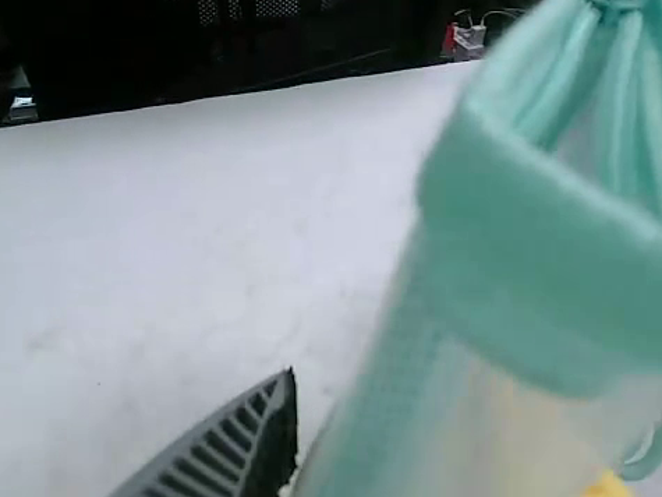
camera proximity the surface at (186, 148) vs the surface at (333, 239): The surface at (333, 239).
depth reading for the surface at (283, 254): 36.8 centimeters.
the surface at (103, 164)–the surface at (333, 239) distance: 18.2 centimeters.
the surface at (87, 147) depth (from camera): 46.0 centimeters.
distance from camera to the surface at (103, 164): 44.3 centimeters.
